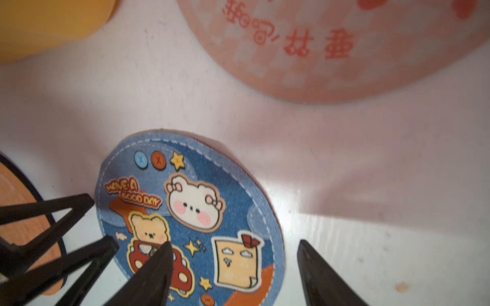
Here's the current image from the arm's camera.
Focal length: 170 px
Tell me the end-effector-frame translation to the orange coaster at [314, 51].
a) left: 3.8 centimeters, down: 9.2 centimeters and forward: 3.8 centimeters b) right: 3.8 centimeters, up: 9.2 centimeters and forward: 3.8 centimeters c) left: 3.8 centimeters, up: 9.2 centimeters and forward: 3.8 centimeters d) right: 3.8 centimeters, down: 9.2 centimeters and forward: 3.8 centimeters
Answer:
b
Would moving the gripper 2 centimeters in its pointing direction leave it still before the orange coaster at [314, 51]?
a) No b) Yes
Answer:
b
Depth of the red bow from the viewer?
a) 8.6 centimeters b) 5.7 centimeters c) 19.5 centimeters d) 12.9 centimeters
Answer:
d
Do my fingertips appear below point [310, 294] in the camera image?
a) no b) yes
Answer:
a
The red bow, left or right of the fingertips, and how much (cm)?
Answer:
right: 0.9 centimeters
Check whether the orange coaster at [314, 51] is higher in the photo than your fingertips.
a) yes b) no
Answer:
a
